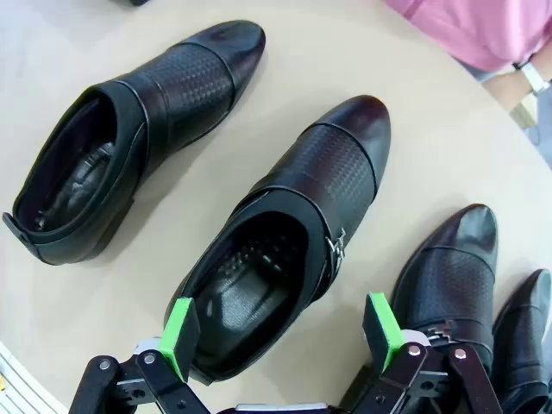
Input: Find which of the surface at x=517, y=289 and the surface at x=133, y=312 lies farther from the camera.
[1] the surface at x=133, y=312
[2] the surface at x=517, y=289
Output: [2] the surface at x=517, y=289
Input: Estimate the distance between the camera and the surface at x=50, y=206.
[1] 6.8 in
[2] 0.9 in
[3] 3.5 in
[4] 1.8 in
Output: [1] 6.8 in
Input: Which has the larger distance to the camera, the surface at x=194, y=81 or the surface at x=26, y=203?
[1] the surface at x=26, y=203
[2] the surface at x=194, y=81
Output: [2] the surface at x=194, y=81
